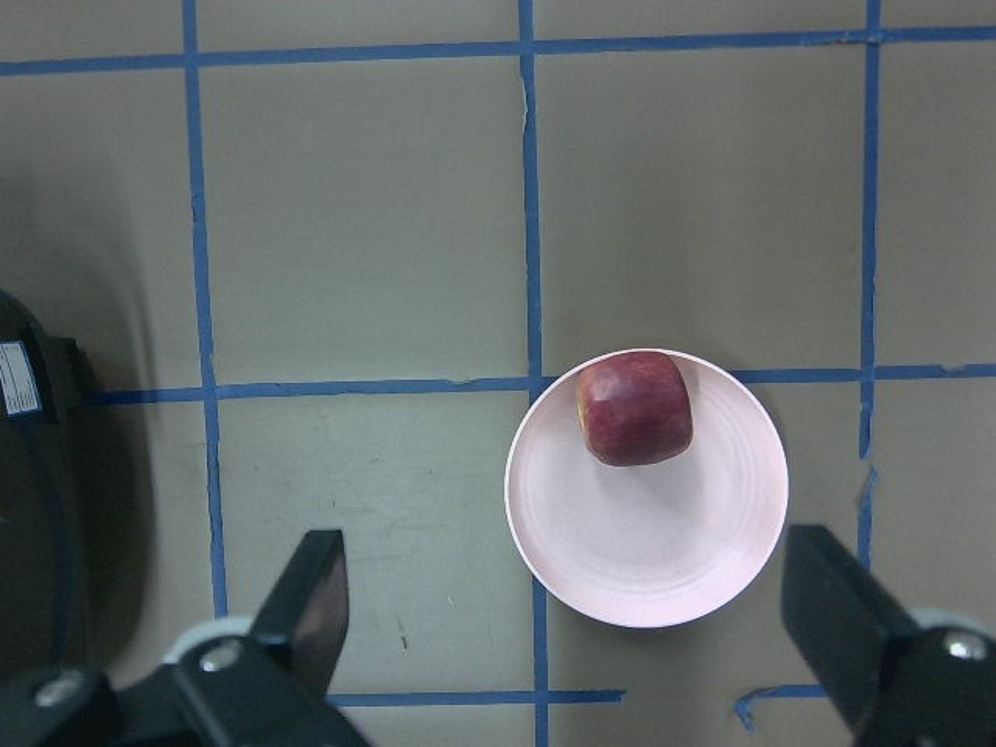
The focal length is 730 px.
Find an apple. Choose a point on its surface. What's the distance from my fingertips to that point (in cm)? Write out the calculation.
Where the fingertips would meet: at (563, 547), depth ≈ 15.9 cm
Apple: at (637, 410), depth ≈ 45.2 cm
Forward = object depth - fingertip depth = 45.2 - 15.9 = 29.3 cm
Right of the fingertips ≈ 6.7 cm
Down from the fingertips ≈ -1.4 cm
Total distance = √(forward² + right² + down²) = √(29.3² + 6.7² + (-1.4)²) = 30.1 cm
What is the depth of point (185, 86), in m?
0.518
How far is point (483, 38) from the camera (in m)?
0.513
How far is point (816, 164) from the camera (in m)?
0.517
